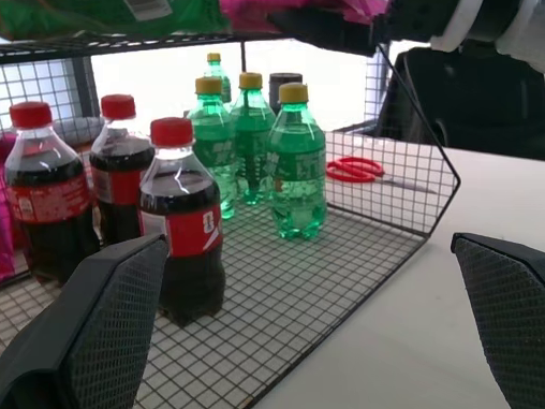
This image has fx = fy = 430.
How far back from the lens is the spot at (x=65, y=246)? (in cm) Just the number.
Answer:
34.7
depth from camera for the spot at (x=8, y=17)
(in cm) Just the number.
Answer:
27.0
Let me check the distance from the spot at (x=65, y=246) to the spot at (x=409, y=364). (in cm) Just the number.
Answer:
28.2
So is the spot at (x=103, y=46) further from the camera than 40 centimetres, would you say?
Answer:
No.
